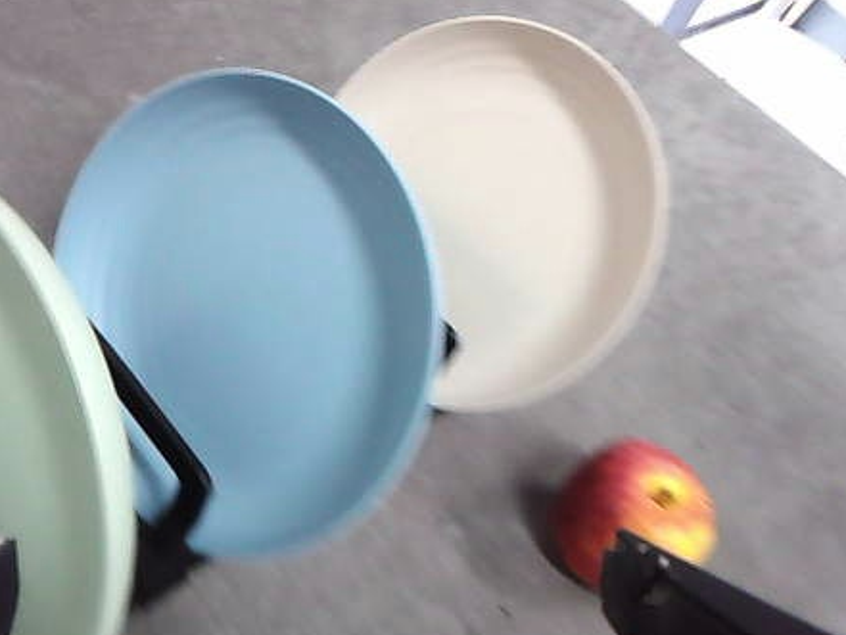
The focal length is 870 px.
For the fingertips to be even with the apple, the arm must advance 0.265 meters.
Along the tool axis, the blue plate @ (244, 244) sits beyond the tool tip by 0.264 meters.
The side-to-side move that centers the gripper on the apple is 0.155 meters to the right.
